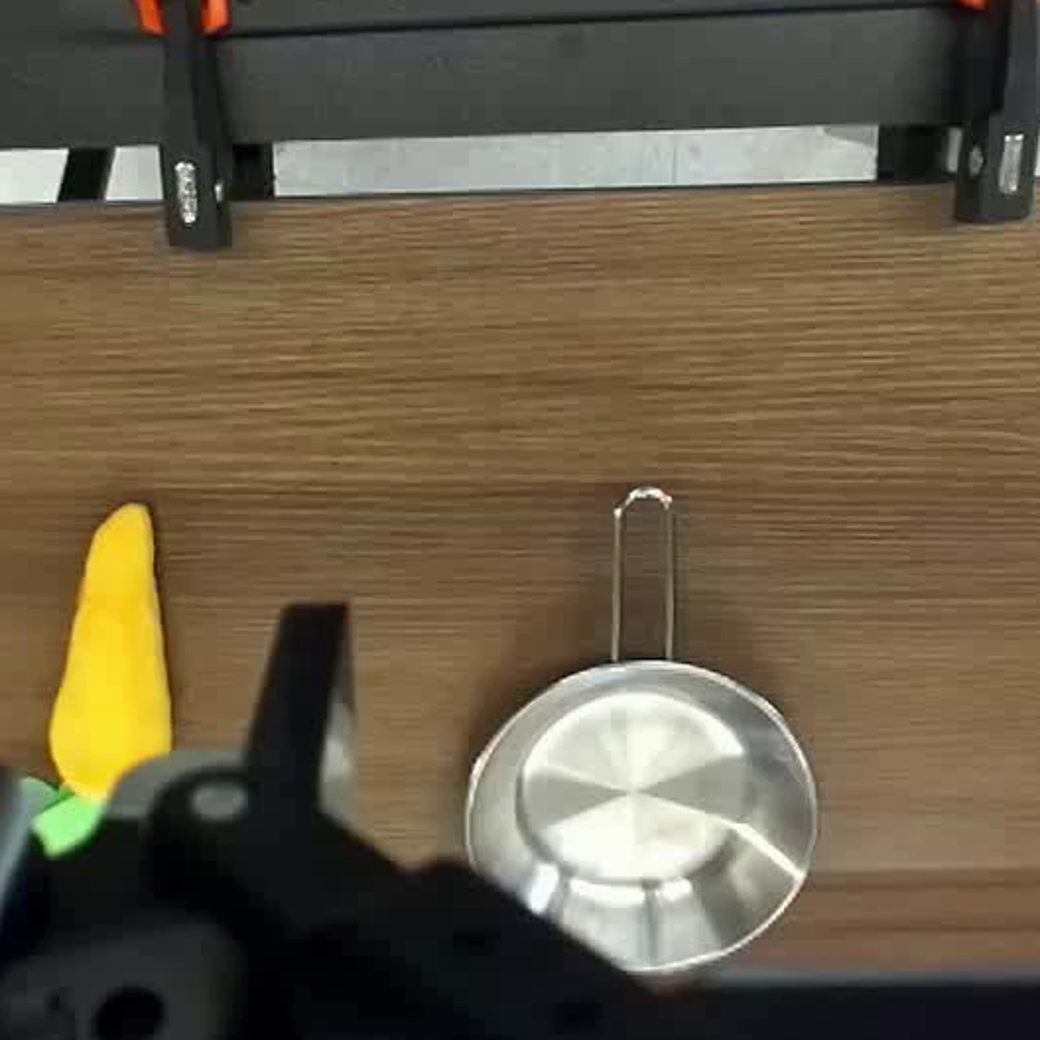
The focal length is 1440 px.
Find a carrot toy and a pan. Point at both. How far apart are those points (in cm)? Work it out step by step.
Carrot toy: pixel (113, 672), depth ≈ 51.9 cm
Pan: pixel (643, 806), depth ≈ 58.4 cm
Gap in the image plane ≈ 20.6 cm
Depth gap = 58.4 − 51.9 = 6.5 cm
Straight-line distance = √(gap in the image plane² + depth gap²) = √(20.6² + 6.5²) = 21.6 cm
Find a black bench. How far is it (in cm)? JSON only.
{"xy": [599, 69], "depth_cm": 49.3}
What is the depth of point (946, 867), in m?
0.597
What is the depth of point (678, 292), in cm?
51.9
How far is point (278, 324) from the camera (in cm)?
52.3
